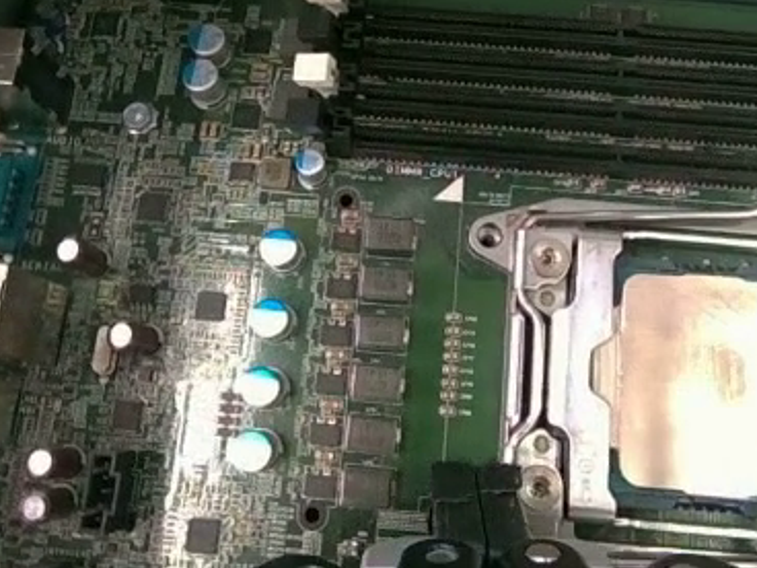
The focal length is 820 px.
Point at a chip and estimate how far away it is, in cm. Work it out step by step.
Position in the image: (369, 435)
Opposite edges: (346, 432), (398, 438)
Size in the image = sqrt((398 - 346)^2 + (438 - 432)^2) = 52 px
True size ≈ 1.0 cm
Depth = focal length * true size / size in the image = 820 * 1.0 / 52 = 15.8 cm
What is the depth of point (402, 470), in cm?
16.6
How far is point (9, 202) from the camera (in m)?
0.176
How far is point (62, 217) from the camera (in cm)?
18.1
